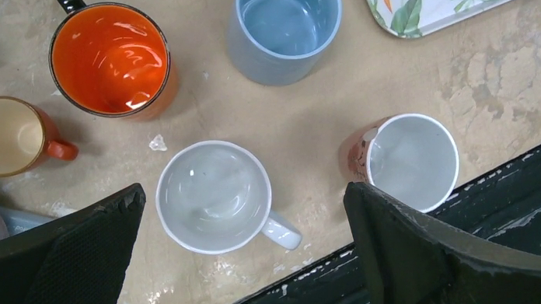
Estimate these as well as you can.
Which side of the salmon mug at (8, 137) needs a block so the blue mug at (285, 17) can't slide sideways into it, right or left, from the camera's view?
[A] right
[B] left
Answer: A
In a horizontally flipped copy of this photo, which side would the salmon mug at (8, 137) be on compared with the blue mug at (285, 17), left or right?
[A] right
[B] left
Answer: A
